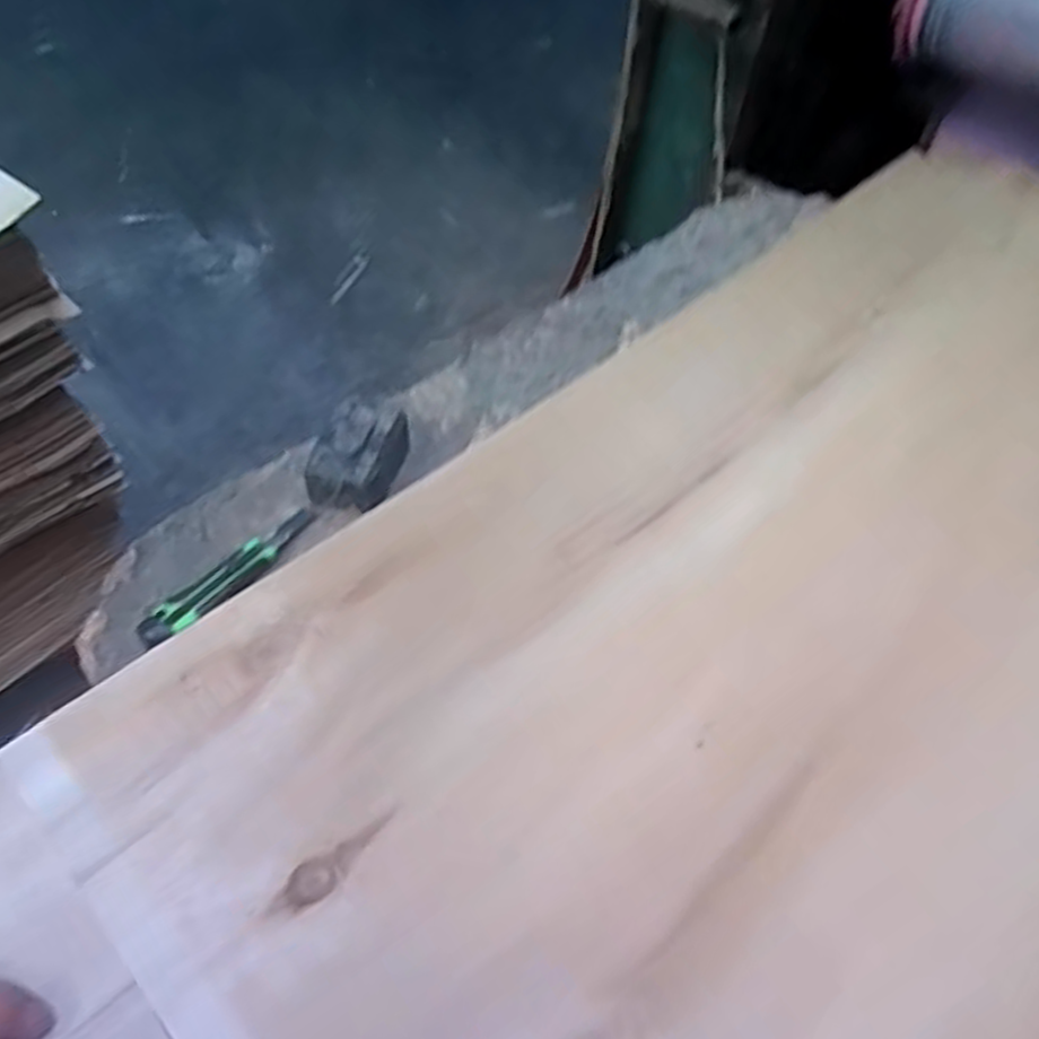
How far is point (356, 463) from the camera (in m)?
0.850
